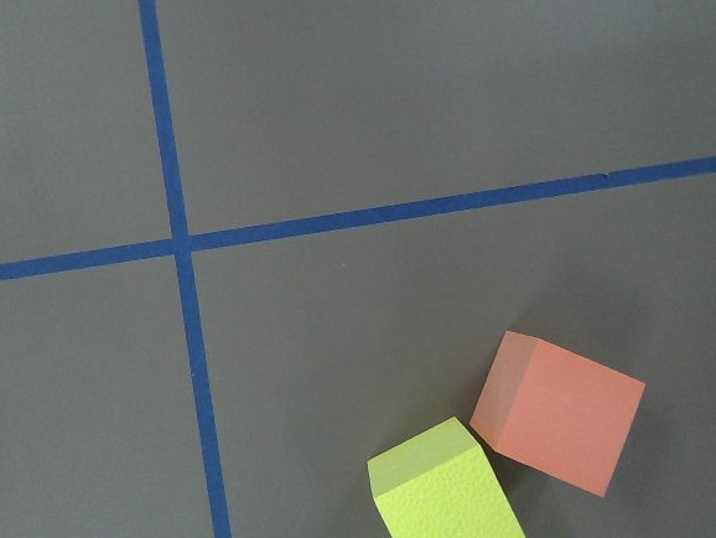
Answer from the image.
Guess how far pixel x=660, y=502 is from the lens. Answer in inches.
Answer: Roughly 14.1 inches.
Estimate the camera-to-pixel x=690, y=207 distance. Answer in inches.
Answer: Roughly 14.3 inches.
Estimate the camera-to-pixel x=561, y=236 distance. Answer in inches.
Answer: Roughly 14.2 inches.
